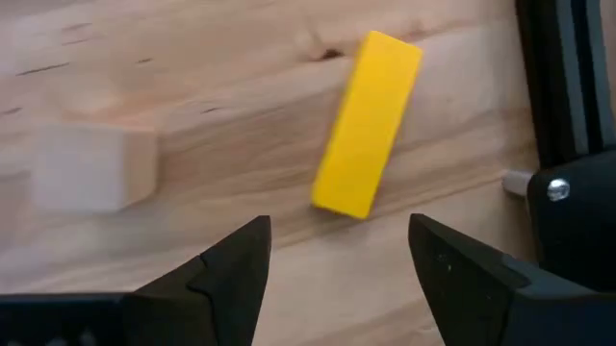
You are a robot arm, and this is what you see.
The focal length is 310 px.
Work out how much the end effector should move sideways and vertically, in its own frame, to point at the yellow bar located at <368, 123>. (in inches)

0.5 inches right and 1.2 inches up.

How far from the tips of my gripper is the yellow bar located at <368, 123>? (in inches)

~1.8 inches.

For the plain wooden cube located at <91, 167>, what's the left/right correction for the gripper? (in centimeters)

8.6 centimeters left.

